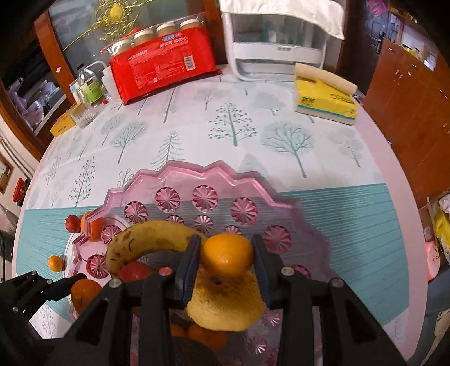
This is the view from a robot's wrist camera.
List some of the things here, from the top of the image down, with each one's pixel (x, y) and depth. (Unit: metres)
red plastic package: [141, 70], 0.327 m
yellow tissue pack: [316, 98], 0.257 m
pink plastic fruit tray: [213, 199], 0.177 m
yellow banana: [139, 240], 0.153 m
red apple: [136, 270], 0.131 m

